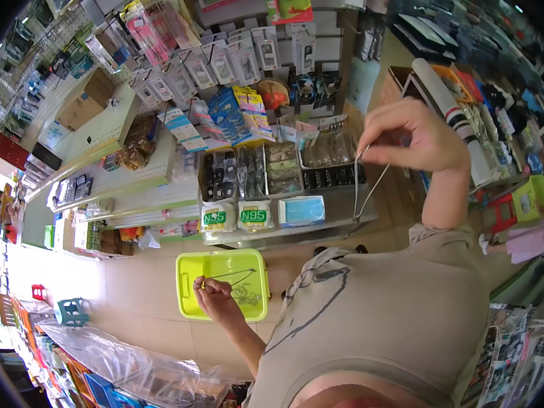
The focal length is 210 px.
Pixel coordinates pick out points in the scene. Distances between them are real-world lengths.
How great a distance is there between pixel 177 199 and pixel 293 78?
32.51 inches

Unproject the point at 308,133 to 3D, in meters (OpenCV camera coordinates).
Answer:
(0.135, -0.265, 0.748)

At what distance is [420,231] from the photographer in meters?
0.318

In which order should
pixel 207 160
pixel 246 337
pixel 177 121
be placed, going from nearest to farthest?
pixel 246 337, pixel 177 121, pixel 207 160

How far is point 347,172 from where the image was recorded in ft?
2.877

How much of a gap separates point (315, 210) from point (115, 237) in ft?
6.323

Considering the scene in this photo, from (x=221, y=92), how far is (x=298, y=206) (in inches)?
20.89

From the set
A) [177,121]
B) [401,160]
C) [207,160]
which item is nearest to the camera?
[401,160]

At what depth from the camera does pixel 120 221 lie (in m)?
1.449

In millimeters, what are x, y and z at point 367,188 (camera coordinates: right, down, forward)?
(435, -72, 889)

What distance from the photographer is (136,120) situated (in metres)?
0.823

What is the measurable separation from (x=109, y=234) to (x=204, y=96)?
1671 mm

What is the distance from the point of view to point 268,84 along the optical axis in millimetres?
590

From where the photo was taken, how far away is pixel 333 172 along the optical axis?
2.918 feet

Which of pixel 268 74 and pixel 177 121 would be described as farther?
pixel 177 121

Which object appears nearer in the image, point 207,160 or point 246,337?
point 246,337

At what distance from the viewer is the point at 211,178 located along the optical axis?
3.282 ft

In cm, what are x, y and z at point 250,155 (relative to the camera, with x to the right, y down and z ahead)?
(-10.5, -23.6, 100.8)

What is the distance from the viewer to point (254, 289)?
49.78 inches

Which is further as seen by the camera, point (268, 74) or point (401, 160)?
point (268, 74)

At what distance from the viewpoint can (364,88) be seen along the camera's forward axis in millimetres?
702

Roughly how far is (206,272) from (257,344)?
0.999 meters

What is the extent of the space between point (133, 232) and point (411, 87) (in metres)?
2.718
